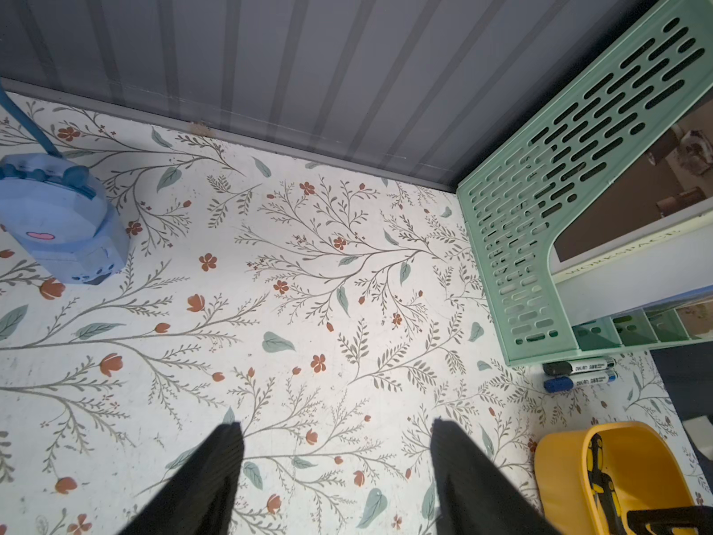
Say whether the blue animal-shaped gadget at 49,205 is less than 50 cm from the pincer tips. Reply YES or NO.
YES
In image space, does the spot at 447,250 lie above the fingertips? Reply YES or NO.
YES.
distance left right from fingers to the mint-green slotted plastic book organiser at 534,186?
Just about 23.8 cm to the right.
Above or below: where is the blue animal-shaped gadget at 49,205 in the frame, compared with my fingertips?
In the frame, the blue animal-shaped gadget at 49,205 is above the fingertips.
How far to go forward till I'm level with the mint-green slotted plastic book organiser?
29.3 cm from the fingertips.
